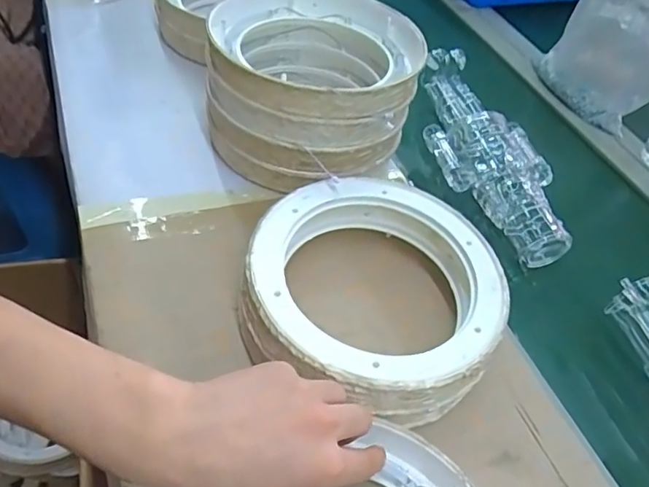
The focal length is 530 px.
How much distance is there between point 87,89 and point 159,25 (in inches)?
5.05

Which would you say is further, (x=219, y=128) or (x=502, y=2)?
(x=502, y=2)

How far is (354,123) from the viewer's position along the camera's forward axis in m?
0.486

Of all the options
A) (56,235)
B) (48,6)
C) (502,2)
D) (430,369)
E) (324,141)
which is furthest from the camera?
(56,235)

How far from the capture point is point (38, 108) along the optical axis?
2.652 ft

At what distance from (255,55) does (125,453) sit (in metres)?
0.468

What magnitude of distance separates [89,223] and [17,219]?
0.657 metres

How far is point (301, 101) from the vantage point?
46.0 cm

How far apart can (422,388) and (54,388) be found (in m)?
0.222

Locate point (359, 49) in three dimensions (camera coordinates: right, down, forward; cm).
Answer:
(4.3, -23.4, 63.6)

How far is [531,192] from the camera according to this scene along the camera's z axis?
547 millimetres

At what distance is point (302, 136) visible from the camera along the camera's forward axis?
0.489m

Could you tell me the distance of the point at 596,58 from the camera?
71.9 cm

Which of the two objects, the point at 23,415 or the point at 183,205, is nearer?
the point at 23,415

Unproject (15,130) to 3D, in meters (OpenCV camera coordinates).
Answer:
(-0.484, -0.177, 0.828)

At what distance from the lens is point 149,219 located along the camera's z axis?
498 millimetres

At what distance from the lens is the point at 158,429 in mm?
270

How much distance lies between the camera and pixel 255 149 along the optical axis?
0.519 m

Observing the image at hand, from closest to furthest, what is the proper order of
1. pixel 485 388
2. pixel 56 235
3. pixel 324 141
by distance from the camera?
pixel 485 388 < pixel 324 141 < pixel 56 235

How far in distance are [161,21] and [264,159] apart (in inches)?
11.68

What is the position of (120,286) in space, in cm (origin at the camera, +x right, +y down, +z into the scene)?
(-17.7, 3.8, 45.9)

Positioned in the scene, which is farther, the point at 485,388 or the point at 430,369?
the point at 485,388

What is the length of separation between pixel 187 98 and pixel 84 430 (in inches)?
18.76
